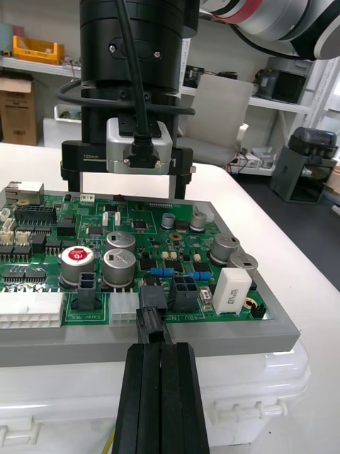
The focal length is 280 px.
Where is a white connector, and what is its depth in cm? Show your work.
Pixel: (28, 309)
Opposite edges: (32, 292), (32, 327)
Size in pixels = 327 - 292 = 35 px
Physical size: about 1.5 cm
Depth = focal length * physical size / size in pixels = 280 * 1.5 / 35 = 12.0 cm
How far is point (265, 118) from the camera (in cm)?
327.9
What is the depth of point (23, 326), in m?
0.12
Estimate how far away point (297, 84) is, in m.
2.79
